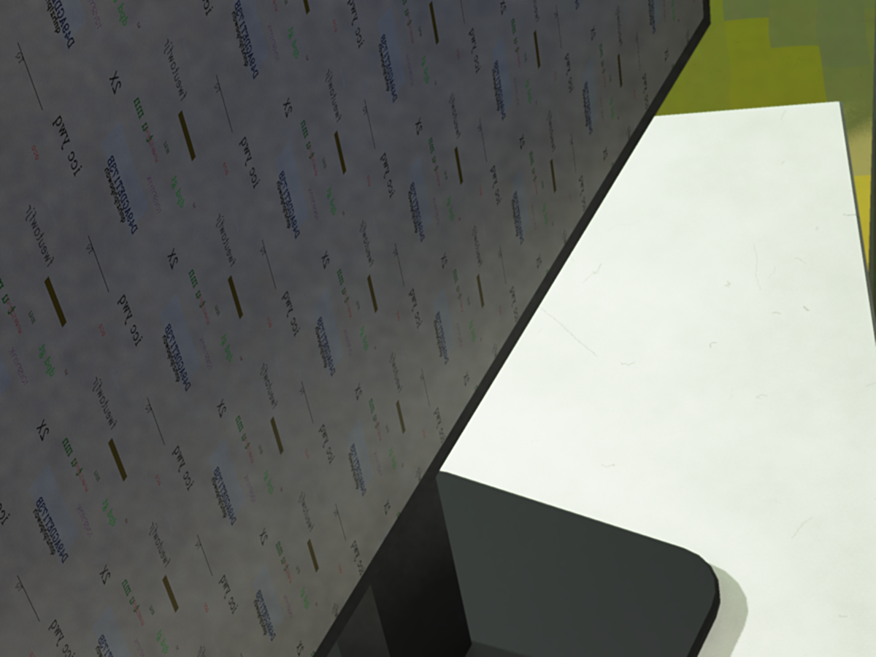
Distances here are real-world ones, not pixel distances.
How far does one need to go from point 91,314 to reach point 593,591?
419 millimetres

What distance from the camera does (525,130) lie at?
0.792m

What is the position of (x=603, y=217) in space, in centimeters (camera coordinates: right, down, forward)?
(8.6, -5.8, 109.3)

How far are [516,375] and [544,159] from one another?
0.752ft

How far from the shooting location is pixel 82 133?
20.93 inches

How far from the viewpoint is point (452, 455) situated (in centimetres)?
100.1

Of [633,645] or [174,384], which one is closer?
[174,384]

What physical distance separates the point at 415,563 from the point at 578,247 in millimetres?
293

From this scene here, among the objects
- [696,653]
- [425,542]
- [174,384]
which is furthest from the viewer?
[696,653]

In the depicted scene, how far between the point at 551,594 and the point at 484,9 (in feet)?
0.996

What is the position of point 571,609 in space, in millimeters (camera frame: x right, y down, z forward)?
(58, 123, 921)

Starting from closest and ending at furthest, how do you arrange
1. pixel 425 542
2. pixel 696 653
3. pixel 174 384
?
1. pixel 174 384
2. pixel 425 542
3. pixel 696 653

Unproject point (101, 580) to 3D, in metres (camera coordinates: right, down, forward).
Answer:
(-0.096, 0.072, 0.598)

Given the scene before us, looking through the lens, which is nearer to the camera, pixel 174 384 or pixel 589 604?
pixel 174 384

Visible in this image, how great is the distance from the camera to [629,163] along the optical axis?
1.117m

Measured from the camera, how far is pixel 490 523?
3.144 feet

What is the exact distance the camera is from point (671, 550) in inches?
36.81

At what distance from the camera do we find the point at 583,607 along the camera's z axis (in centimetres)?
92.1

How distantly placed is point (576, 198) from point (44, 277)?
364 millimetres

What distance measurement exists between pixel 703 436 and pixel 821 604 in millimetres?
108

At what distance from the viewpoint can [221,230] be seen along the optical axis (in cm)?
60.7

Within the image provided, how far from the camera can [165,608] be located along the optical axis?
0.636m

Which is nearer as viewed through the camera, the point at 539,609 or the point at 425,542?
the point at 425,542
